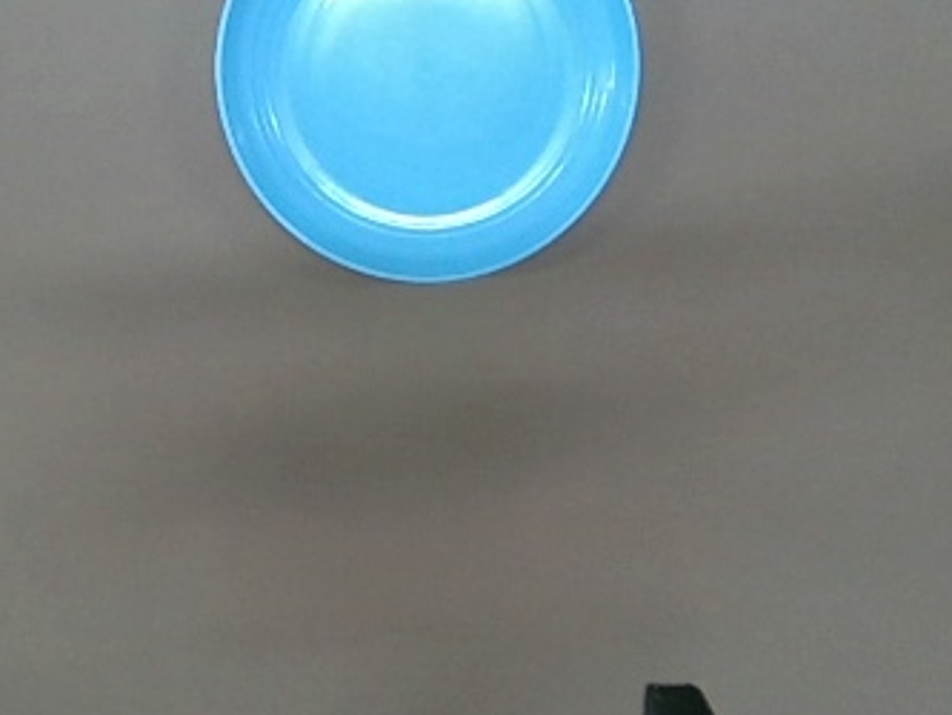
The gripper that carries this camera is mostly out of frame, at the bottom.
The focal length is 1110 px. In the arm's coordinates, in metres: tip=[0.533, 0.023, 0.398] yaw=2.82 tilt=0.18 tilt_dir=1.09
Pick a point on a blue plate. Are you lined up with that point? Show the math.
Blue plate: at (427, 50)
Going straight down, the gripper lands at: (389, 204)
Gap right in the image ~ 0.020 m
Gap up in the image ~ 0.074 m
Image right, in the arm's axes = (cos(yaw), sin(yaw)) = (cos(2.82), sin(2.82)) = (-0.949, 0.316)
Image up, in the arm's axes = (-sin(yaw), cos(yaw)) = (-0.316, -0.949)
Move = gap right * image right + gap up * image up = 0.020 * (-0.949, 0.316) + 0.074 * (-0.316, -0.949) = (-0.042, -0.064) m
Target = tip + move = (0.533, 0.023) + (-0.042, -0.064) = (0.491, -0.041) m
Length of the move = sqrt((-0.042)**2 + (-0.064)**2) = 0.077 m
Lined up (within 0.02 m)? 0.077 >= 0.02, so no
